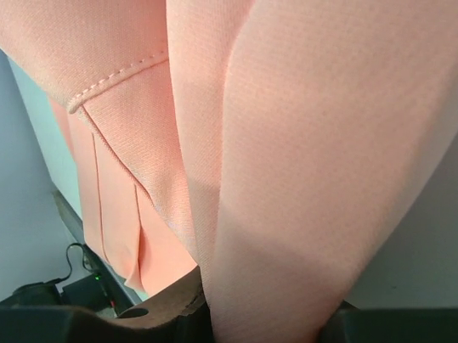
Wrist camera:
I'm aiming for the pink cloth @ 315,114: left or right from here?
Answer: right
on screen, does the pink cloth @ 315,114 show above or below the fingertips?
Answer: above
